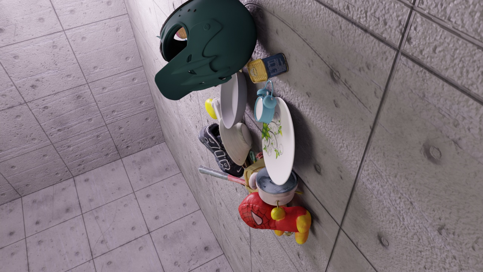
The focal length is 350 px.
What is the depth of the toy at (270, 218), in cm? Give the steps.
Edge pixels: (239, 204), (309, 228)
True span across the view ≈ 21.5 cm
Span in the image = √((309 − 239)² + (228 − 204)²) = 74 px
Distance = focal length × true span / span in the image = 350 × 21.5 / 74 = 101.7 cm
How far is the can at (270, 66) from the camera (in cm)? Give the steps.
Edge pixels: (248, 74), (287, 62)
True span across the view ≈ 9.5 cm
Span in the image = √((287 − 248)² + (74 − 62)²) = 41 px
Distance = focal length × true span / span in the image = 350 × 9.5 / 41 = 81.1 cm
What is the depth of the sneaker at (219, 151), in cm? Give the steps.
Edge pixels: (208, 125), (238, 177)
True span across the view ≈ 23.6 cm
Span in the image = √((238 − 208)² + (177 − 125)²) = 60 px
Distance = focal length × true span / span in the image = 350 × 23.6 / 60 = 137.7 cm
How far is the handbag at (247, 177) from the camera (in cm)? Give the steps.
Edge pixels: (257, 154), (289, 235)
True span across the view ≈ 28.4 cm
Span in the image = √((289 − 257)² + (235 − 154)²) = 87 px
Distance = focal length × true span / span in the image = 350 × 28.4 / 87 = 114.3 cm
